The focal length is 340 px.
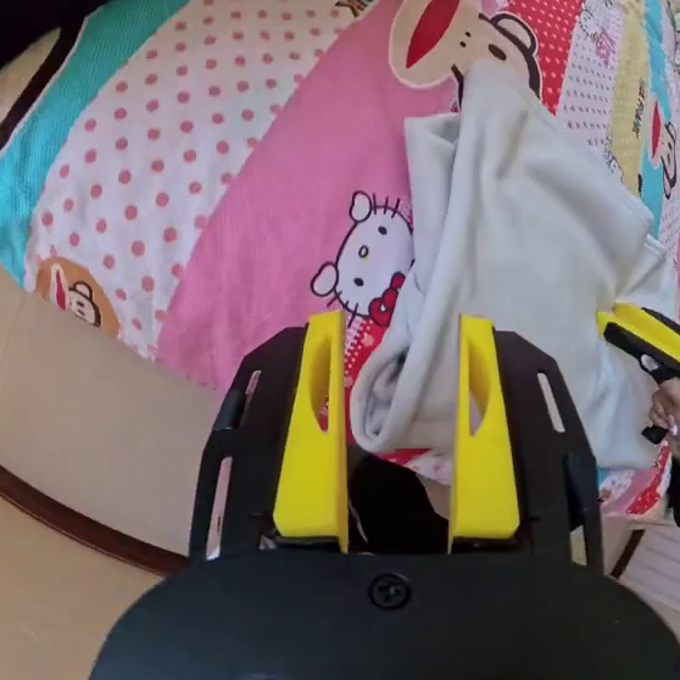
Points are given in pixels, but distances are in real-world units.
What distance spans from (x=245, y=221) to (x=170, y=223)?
5.0cm

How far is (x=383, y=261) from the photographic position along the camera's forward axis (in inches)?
9.80

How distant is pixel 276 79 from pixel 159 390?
85.7cm

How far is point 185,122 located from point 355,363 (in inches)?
7.98

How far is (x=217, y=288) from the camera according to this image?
22.2 cm

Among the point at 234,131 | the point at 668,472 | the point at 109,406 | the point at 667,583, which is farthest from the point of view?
the point at 667,583

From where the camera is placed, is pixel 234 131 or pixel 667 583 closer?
pixel 234 131

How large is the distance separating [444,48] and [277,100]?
0.592 ft

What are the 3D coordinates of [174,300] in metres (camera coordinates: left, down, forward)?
(0.111, -0.025, 0.219)

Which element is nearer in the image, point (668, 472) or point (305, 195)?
point (305, 195)

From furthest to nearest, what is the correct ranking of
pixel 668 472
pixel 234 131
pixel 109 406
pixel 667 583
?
1. pixel 667 583
2. pixel 109 406
3. pixel 668 472
4. pixel 234 131

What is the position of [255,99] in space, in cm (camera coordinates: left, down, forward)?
(6.6, -16.3, 20.3)

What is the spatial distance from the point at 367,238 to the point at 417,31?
0.21 m

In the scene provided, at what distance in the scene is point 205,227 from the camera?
0.21 meters

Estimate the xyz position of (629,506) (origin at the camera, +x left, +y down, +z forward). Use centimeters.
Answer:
(-52.3, 32.8, 45.0)

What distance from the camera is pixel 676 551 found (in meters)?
1.45

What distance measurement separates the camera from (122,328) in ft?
0.73

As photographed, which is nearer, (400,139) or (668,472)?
(400,139)

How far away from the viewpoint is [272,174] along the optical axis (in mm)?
216

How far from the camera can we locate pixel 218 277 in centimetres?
22.0

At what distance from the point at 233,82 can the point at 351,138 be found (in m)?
0.10

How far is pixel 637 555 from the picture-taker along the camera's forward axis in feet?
5.74

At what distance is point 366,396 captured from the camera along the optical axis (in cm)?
24.2
